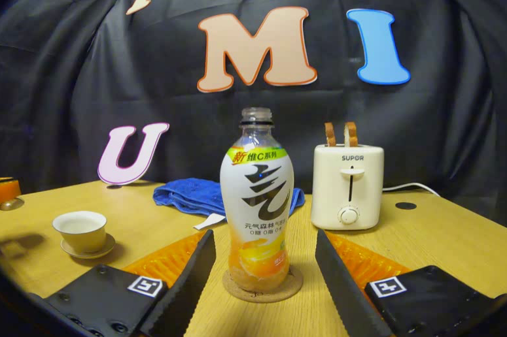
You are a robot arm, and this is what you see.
**Tell me how wide the bottle is.**
about 5.9 cm

**Work out which of the white toaster and the bottle is closer to the camera.**
the bottle

